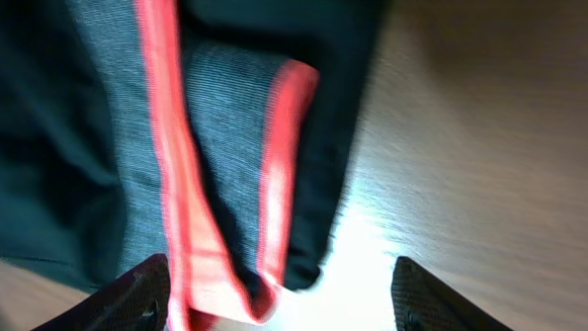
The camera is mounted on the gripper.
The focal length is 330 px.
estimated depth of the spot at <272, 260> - 0.153 m
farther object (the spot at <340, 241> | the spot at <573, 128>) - the spot at <340, 241>
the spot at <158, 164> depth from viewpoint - 0.158 m
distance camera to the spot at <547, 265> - 0.155 m
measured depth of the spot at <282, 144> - 0.131 m
